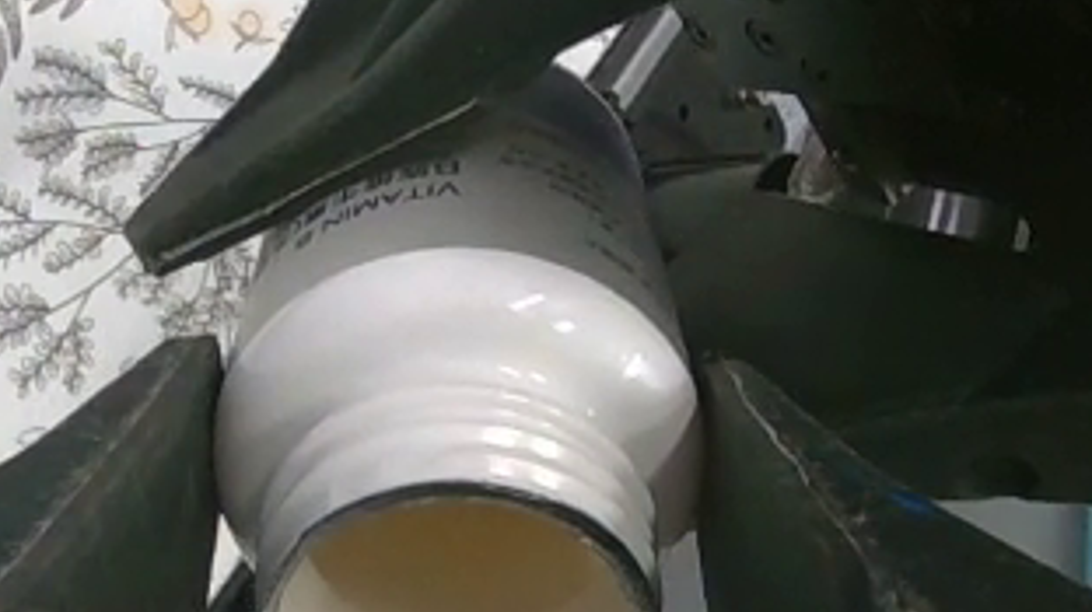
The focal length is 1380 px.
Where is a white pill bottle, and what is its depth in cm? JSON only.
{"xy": [456, 449], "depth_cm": 11.8}
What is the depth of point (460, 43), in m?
0.137
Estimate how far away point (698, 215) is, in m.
0.210
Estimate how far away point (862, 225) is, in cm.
18.4
